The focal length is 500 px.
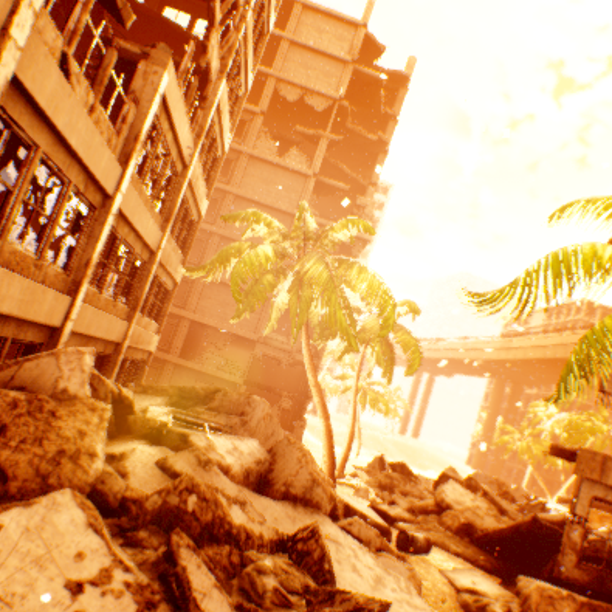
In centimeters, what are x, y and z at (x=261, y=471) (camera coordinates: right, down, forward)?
(-95, 351, 1030)

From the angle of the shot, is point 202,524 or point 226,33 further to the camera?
point 226,33

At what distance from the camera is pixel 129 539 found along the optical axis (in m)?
5.48

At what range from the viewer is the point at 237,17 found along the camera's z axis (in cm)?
1697

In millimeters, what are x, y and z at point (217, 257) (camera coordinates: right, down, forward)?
(-3730, -1981, 20875)

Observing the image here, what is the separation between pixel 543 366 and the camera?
210 feet

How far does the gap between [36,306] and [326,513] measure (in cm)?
697

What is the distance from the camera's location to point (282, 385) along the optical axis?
143 ft

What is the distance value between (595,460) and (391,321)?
338 inches

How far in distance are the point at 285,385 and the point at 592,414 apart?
29546mm

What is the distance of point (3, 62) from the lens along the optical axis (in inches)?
237

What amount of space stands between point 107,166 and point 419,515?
1472 cm

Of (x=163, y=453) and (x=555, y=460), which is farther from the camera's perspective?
(x=555, y=460)

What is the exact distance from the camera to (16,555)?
422 centimetres

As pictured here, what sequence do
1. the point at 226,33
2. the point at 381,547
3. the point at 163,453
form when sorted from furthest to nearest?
the point at 226,33 > the point at 381,547 > the point at 163,453

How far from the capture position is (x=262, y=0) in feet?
66.4

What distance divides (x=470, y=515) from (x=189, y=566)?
14292 mm

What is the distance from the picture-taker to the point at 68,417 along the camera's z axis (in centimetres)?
685

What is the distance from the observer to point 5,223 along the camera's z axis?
24.7 feet

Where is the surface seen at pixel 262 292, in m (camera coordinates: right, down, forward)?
(-1.67, -0.50, 18.94)

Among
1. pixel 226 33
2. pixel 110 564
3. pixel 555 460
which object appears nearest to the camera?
pixel 110 564

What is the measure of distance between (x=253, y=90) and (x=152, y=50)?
29645 millimetres

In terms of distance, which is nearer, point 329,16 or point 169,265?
point 169,265
